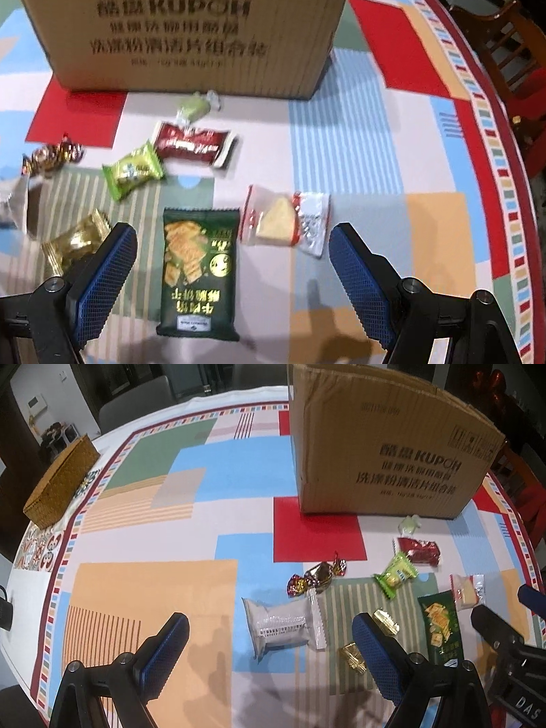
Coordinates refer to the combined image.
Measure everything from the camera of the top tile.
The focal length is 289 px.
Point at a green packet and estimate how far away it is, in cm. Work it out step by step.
Location: (133, 174)
Edge pixels: (124, 156), (140, 186)
Apparent size = sqrt((140 - 124)^2 + (186 - 156)^2) = 34 px
Physical size ≈ 2.5 cm
Depth = focal length * physical size / apparent size = 289 * 2.5 / 34 = 21.2 cm
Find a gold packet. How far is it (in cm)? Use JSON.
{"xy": [75, 242], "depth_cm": 17.4}
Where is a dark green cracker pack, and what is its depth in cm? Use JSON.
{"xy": [201, 272], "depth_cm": 16.9}
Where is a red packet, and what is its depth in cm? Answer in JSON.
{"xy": [196, 144], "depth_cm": 20.6}
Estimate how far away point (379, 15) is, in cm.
33.6
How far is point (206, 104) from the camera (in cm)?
23.4
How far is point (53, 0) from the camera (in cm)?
15.3
